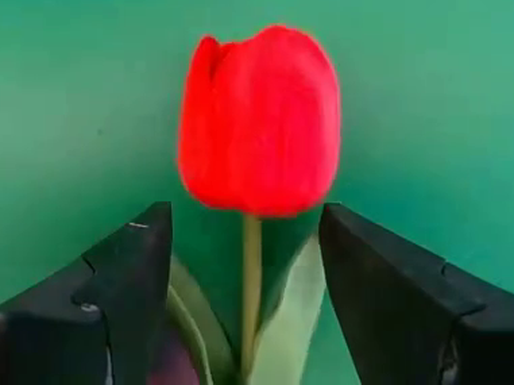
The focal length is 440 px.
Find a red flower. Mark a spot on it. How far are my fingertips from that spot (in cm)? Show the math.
Where the fingertips would meet: pixel (233, 222), depth ~ 11.0 cm
Red flower: pixel (259, 116), depth ~ 9.6 cm
Forward = object depth - fingertip depth = 9.6 - 11.0 = -1.4 cm
Right of the fingertips ~ 0.5 cm
Down from the fingertips ~ -2.6 cm
Total distance = sqrt(forward**2 + right**2 + down**2) = sqrt((-1.4)**2 + 0.5**2 + (-2.6)**2) = 3.0 cm
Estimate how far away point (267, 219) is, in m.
0.12
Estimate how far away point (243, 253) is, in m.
0.12
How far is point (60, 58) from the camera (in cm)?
12.5
